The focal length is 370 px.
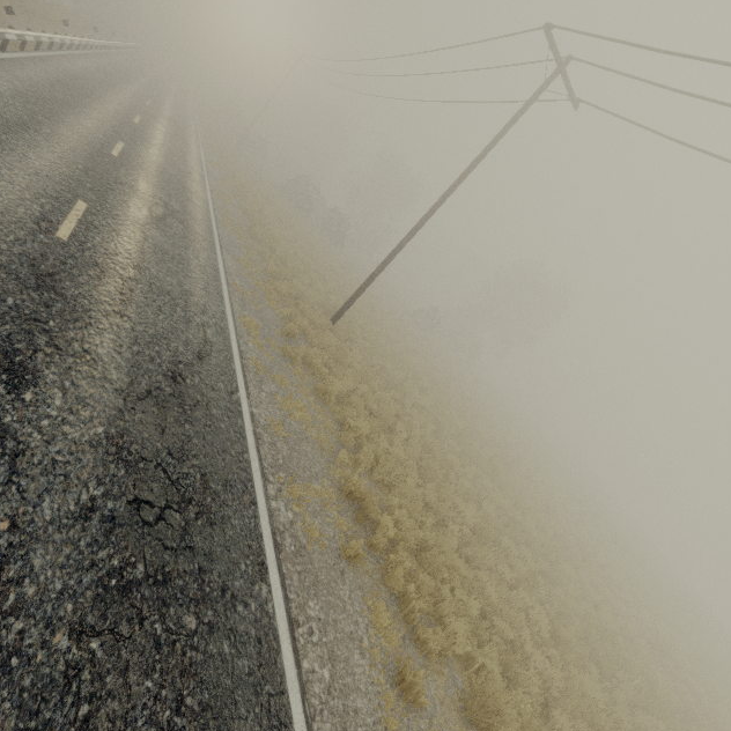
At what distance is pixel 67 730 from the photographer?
271cm

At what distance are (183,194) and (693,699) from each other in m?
25.7

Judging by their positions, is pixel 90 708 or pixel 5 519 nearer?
pixel 90 708

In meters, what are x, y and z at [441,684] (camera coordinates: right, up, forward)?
(1.20, -5.02, 5.83)

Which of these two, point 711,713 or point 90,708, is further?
point 711,713

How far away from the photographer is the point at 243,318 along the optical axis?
10457 millimetres

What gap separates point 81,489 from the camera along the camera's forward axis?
397cm

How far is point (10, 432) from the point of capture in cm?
390

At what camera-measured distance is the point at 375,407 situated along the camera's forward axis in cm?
1227

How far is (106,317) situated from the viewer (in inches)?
245

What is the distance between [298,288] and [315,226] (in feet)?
87.5

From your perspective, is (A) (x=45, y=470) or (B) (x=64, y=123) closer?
(A) (x=45, y=470)

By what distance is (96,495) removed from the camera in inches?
159

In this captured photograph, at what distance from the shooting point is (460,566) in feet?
27.1

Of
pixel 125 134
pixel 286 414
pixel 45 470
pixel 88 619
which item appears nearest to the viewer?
pixel 88 619

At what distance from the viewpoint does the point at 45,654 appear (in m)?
2.91

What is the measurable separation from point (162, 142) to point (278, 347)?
1488cm

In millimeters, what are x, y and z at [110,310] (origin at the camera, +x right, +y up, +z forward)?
(-4412, 953, 6421)

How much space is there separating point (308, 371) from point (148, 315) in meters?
4.77

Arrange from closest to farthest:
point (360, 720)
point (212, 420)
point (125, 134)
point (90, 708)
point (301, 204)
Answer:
point (90, 708) → point (360, 720) → point (212, 420) → point (125, 134) → point (301, 204)

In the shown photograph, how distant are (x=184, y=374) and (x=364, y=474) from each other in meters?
4.71
